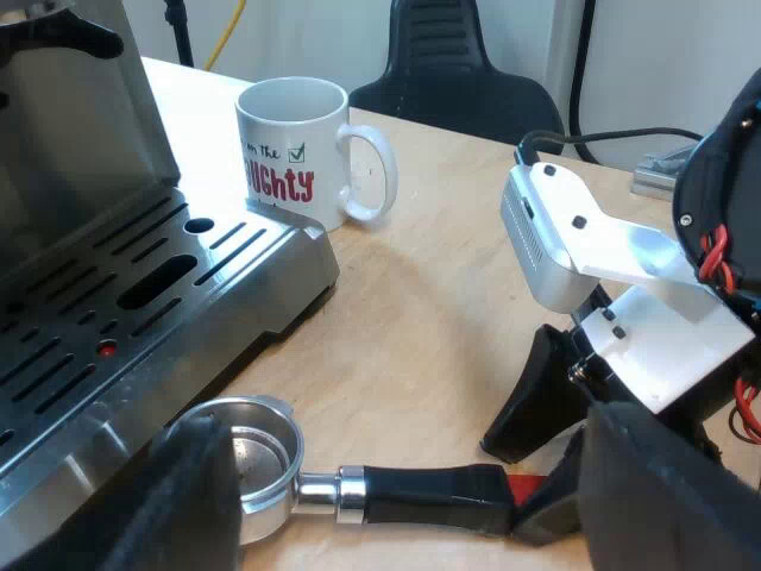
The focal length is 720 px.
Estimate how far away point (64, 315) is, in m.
0.390
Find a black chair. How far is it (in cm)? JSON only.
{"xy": [446, 60], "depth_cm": 119.3}
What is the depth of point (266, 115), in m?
0.546
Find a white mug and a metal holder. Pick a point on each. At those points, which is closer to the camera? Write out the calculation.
White mug: at (303, 148), depth ≈ 50.2 cm
Metal holder: at (256, 457), depth ≈ 33.1 cm
Comparison: 33.1 < 50.2
Closer to the camera: metal holder
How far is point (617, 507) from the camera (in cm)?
10.5
